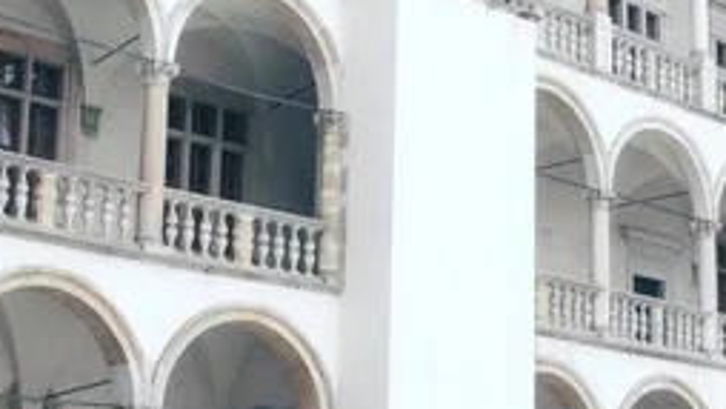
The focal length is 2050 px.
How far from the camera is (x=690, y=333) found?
2465cm

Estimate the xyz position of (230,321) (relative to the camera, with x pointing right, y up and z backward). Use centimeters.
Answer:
(-121, -107, -1892)

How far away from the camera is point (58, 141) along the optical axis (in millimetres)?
20730

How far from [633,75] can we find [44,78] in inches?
289

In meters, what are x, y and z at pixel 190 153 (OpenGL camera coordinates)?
(-1.83, 0.55, -22.00)

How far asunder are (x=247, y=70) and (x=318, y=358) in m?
4.17

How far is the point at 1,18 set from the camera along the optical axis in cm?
1993

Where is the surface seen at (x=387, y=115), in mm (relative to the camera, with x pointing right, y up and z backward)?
(236, 857, -19891)

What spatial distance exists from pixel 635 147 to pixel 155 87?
8.61m

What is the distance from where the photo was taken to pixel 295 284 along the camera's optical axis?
19.5 meters

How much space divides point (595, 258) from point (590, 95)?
6.28ft

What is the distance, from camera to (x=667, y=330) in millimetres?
24298

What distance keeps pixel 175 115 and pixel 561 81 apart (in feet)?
14.3

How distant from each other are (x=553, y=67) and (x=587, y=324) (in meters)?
2.93

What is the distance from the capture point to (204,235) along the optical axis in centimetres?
1899

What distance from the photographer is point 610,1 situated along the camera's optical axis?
27.3 meters

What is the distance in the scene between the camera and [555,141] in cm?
2475

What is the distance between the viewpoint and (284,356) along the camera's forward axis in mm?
19582
